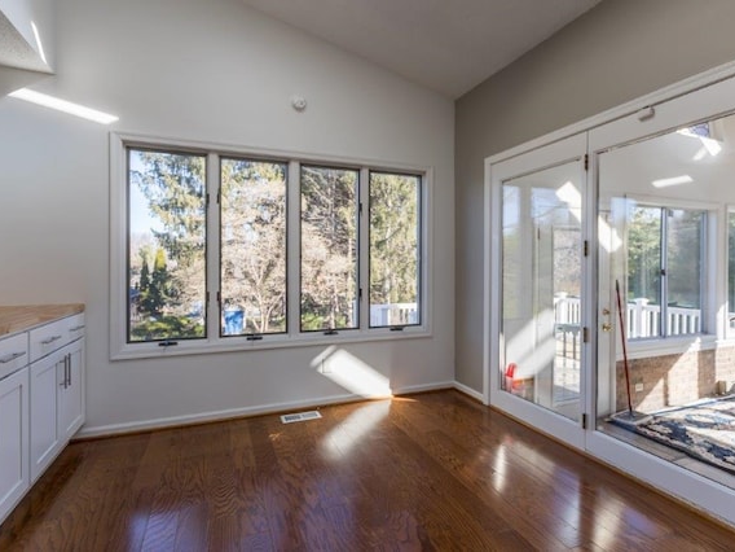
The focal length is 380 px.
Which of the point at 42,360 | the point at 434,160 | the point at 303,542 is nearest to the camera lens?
the point at 303,542

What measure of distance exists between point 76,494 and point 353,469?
63.2 inches

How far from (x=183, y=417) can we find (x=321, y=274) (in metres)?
1.69

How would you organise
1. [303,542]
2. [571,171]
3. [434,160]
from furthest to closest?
[434,160]
[571,171]
[303,542]

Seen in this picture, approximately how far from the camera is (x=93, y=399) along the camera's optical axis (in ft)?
9.58

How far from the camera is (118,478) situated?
237 centimetres

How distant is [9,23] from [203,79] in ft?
3.94

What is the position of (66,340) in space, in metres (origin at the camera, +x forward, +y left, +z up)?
(2.58, 2.03, -0.43)

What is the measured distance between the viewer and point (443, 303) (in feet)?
13.5

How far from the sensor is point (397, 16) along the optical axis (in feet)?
10.0

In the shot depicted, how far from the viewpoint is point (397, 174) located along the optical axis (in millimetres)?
3991

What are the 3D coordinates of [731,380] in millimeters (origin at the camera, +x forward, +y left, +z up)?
(2288, -2169, -621)

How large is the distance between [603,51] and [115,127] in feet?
11.6

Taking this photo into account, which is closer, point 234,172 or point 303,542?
point 303,542

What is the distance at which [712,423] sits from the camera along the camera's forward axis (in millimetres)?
2432

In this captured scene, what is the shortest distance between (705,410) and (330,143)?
11.5ft

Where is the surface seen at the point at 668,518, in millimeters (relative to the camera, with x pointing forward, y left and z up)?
(1995, -1563, -1261)

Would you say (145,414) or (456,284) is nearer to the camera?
(145,414)

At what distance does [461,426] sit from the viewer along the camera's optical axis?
3154 millimetres

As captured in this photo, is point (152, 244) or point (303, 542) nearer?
point (303, 542)

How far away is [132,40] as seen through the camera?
2996 mm

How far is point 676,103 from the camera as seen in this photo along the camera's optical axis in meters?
2.16

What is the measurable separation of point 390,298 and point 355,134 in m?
1.66
